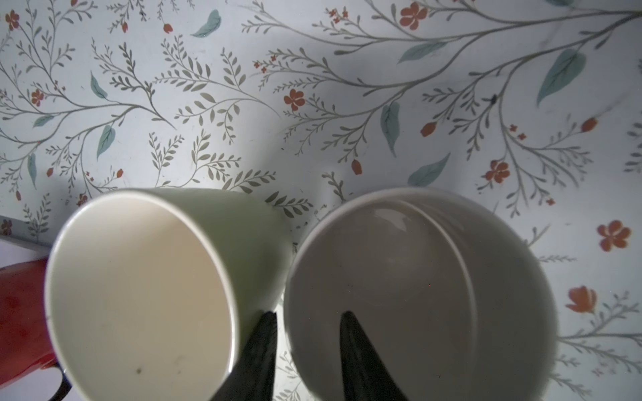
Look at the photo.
Query: From the camera, how far is the spot at column 555, row 282? (Unit: mm) Number only.
Result: 139
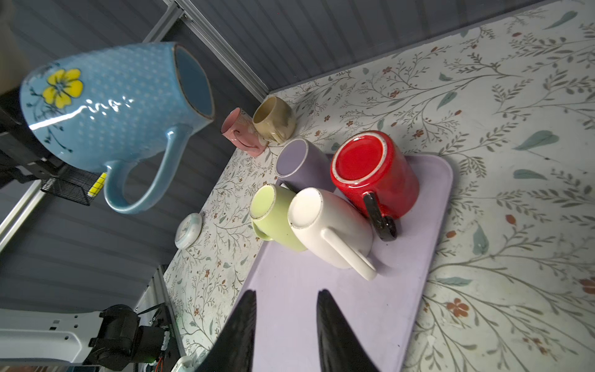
Query: From the camera, how far is the spot at column 512, row 332? (Unit: mm) Number only.
Result: 173
